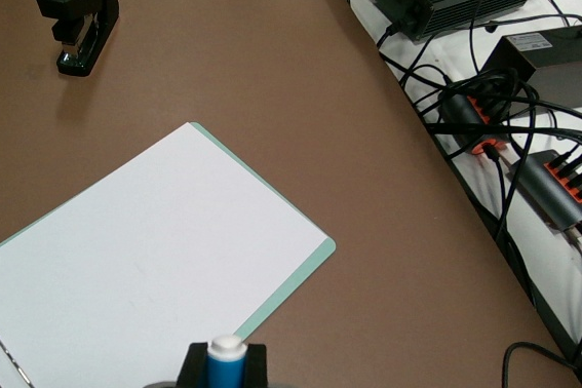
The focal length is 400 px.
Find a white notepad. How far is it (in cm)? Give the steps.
Pixel: (179, 251)
Opposite edges: (16, 359), (275, 191)
Apparent size = √((275 − 16)² + (359 − 191)²) = 309 px
Real size ≈ 28.2 cm
Distance = focal length × real size / apparent size = 400 × 28.2 / 309 = 36.5 cm
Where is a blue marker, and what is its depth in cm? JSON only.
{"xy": [227, 351], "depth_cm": 14.7}
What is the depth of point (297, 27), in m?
0.57
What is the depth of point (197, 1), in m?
0.58
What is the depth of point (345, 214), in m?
0.42
